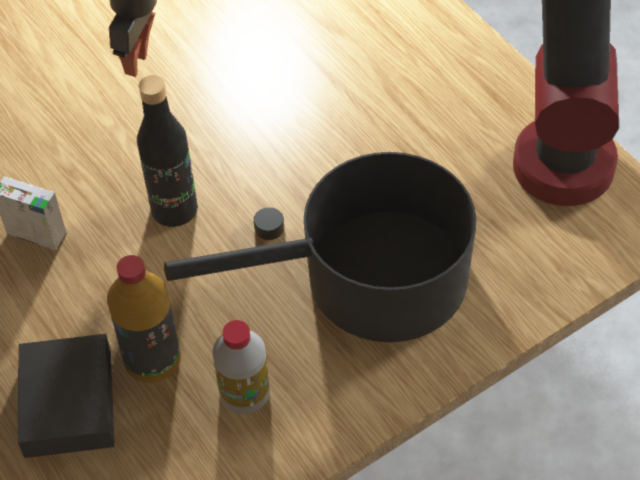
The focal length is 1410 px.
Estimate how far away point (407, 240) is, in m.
1.75
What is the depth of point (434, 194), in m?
1.72
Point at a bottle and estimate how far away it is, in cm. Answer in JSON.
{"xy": [165, 158], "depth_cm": 166.9}
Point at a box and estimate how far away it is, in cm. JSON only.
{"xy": [31, 213], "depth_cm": 171.1}
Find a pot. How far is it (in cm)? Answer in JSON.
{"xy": [375, 244], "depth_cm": 174.7}
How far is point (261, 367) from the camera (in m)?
1.56
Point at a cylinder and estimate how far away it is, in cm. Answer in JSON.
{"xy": [268, 223], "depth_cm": 175.1}
